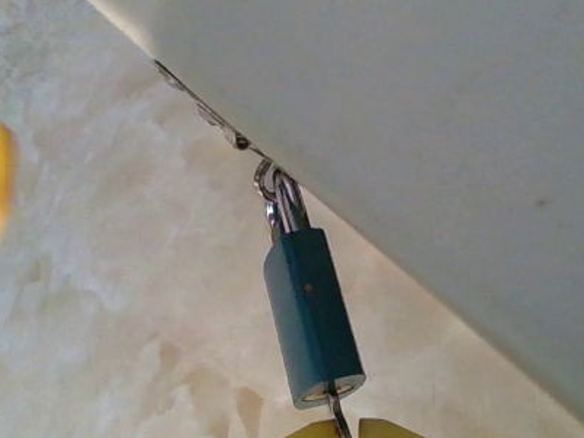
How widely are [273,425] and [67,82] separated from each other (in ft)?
0.82

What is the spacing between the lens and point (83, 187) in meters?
0.25

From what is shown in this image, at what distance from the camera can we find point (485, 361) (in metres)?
0.12

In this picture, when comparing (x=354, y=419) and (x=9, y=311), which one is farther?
(x=9, y=311)

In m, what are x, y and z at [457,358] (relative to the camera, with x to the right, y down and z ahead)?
(0.036, 0.030, 0.120)

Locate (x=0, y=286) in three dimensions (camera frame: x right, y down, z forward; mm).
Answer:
(-121, 29, 250)

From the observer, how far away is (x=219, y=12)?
0.08 meters

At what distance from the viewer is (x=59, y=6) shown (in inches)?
15.66

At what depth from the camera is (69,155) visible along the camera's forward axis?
276mm

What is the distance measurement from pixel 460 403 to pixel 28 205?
22.6cm

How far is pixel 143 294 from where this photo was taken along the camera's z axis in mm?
192

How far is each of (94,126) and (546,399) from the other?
0.767 ft

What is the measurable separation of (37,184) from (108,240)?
0.08 m

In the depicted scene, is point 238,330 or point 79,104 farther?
point 79,104

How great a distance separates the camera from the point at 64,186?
10.36 inches

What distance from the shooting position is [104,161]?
0.831ft
